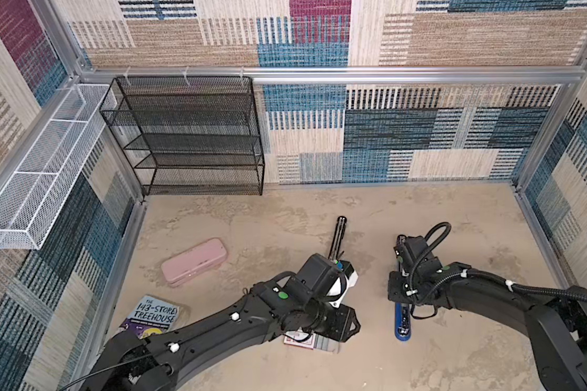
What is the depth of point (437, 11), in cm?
88.3
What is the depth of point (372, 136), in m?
1.154
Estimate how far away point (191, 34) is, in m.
0.902
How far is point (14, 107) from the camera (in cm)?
76.2
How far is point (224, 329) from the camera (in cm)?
52.4
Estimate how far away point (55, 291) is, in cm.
86.4
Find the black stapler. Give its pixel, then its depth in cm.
(341, 222), 111.9 cm
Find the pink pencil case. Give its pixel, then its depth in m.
(177, 268), 1.018 m
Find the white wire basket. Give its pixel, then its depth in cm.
(22, 211), 71.8 cm
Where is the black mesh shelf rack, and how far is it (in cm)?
(180, 135), 112.5 cm
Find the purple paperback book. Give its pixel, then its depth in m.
(151, 316), 0.935 m
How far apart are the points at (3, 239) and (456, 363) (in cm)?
91.0
